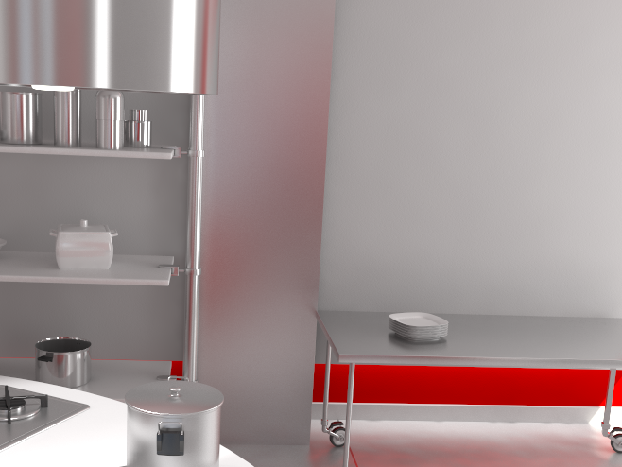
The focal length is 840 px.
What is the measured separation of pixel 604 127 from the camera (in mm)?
4088

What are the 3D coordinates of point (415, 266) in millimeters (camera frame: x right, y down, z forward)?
(505, 160, 4083)

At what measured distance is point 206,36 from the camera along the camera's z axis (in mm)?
1541

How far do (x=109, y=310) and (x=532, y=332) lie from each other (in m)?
1.97

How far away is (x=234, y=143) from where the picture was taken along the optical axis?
3817 millimetres

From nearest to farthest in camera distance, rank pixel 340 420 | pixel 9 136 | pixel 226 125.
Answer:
pixel 9 136 → pixel 226 125 → pixel 340 420

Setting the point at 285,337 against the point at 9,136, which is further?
the point at 285,337

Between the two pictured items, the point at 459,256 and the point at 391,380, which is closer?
the point at 459,256

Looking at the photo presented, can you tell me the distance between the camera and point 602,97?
4063mm

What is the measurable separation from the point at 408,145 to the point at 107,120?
143cm

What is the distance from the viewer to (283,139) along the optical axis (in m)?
3.84

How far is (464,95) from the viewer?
3.98 m

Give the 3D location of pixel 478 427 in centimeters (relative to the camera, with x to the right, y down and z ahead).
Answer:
(89, 104, 447)

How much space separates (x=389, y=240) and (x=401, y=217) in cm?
12

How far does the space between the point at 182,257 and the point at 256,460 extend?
1.02 meters

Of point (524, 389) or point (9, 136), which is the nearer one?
point (9, 136)

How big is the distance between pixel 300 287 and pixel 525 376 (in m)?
1.45

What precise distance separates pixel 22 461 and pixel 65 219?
2261mm

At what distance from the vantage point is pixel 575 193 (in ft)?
13.5

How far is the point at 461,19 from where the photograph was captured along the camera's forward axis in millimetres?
3925

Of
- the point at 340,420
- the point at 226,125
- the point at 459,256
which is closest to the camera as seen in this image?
the point at 226,125

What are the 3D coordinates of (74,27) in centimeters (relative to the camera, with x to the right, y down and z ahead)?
(-38, -33, 134)

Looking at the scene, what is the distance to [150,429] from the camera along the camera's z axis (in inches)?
59.1
